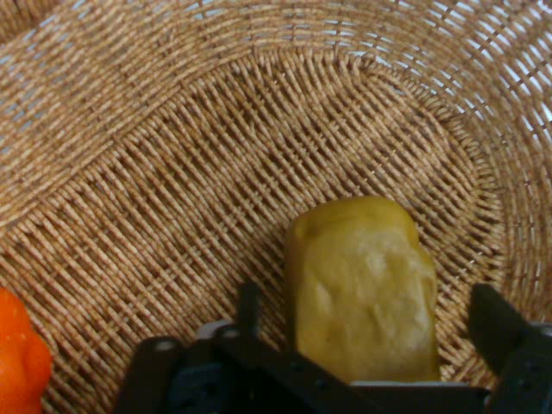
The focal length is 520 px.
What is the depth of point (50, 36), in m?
0.197
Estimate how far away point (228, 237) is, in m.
0.226
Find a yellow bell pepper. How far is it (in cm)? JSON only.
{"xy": [360, 282], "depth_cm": 17.4}
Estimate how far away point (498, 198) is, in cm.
23.8
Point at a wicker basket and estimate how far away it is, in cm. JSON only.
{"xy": [171, 128], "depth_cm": 23.6}
